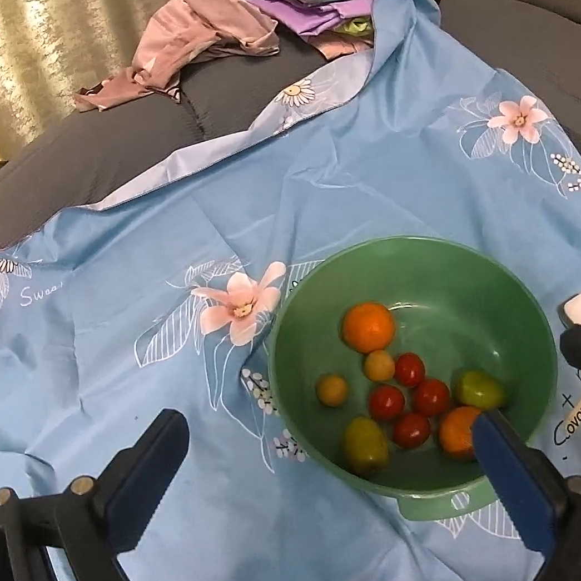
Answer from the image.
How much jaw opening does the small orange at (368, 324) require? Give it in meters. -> 0.046 m
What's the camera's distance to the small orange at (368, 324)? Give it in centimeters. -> 28.4 cm
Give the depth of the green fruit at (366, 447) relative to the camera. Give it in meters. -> 0.231 m
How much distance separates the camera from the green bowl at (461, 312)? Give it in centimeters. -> 30.3 cm
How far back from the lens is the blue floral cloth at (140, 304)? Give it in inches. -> 14.4 in
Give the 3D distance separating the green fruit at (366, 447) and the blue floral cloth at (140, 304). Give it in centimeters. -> 30.9 cm
